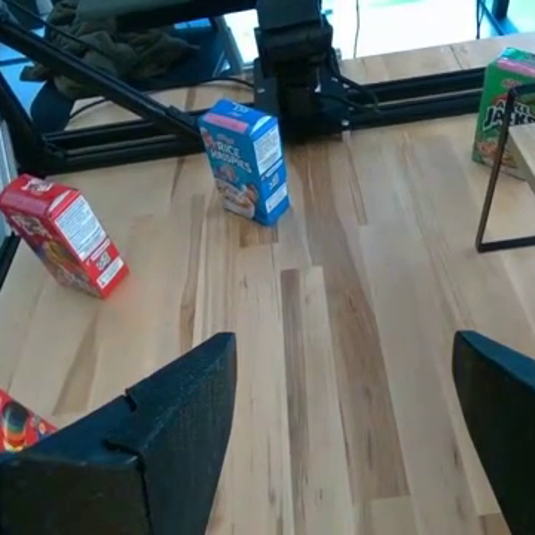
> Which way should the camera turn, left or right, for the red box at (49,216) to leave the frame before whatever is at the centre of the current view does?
Right
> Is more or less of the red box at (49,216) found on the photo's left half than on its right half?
More
